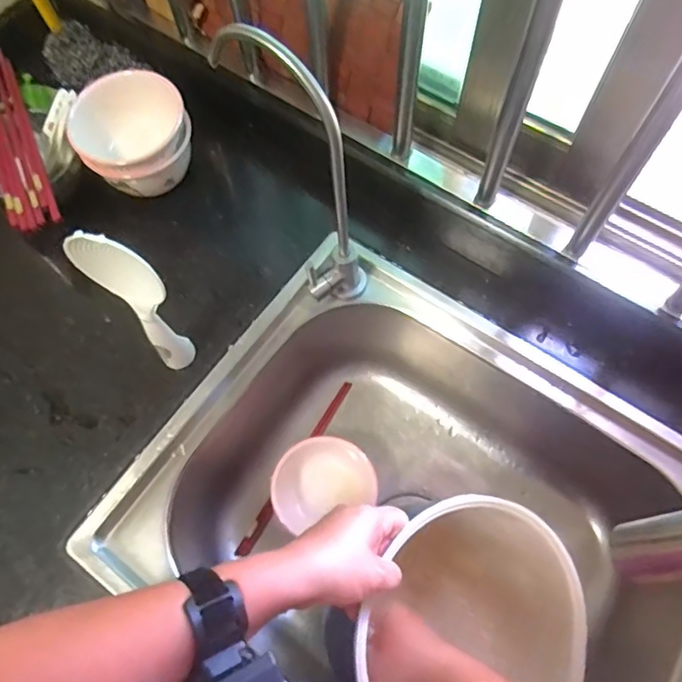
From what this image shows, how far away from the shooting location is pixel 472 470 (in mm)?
699

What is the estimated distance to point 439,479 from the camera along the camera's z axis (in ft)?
2.30

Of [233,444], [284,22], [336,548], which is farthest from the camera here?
[233,444]

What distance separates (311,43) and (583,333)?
0.38 m

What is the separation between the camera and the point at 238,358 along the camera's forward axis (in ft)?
1.85

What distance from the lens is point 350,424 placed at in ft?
2.36

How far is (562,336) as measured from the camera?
1.838ft

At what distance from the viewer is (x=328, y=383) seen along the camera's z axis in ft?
2.35

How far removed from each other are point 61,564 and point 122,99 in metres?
0.45

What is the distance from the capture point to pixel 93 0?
26.66 inches

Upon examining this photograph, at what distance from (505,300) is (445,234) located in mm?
90

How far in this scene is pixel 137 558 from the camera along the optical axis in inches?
19.41

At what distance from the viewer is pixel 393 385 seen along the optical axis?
723 mm

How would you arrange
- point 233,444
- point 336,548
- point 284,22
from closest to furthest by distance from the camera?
point 336,548 → point 284,22 → point 233,444

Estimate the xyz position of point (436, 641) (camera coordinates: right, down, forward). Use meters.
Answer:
(0.077, 0.243, 0.460)

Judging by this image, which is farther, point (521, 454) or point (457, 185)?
point (521, 454)

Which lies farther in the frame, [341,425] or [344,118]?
[341,425]

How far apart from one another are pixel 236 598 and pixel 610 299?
1.361ft

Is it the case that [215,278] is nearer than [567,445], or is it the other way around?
[215,278]

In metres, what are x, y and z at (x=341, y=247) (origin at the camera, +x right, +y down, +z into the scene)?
(0.000, -0.088, 0.534)

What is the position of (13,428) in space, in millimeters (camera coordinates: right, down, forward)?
(-306, 82, 532)

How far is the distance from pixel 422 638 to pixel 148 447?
0.29m

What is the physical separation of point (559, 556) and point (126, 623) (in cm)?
39.7
